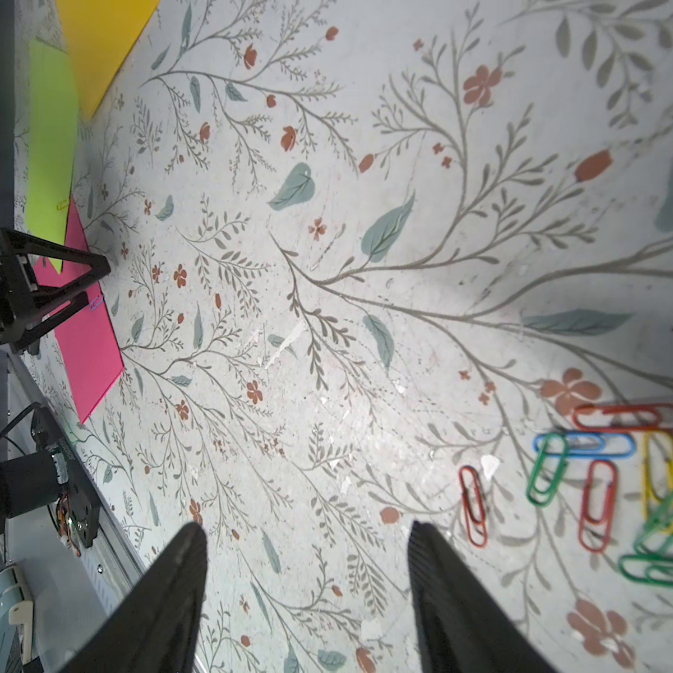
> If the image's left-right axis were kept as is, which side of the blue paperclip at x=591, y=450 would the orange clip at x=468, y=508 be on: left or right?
left
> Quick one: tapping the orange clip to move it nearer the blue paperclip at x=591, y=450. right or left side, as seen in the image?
left
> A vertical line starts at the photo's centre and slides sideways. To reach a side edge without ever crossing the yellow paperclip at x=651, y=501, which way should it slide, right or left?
left
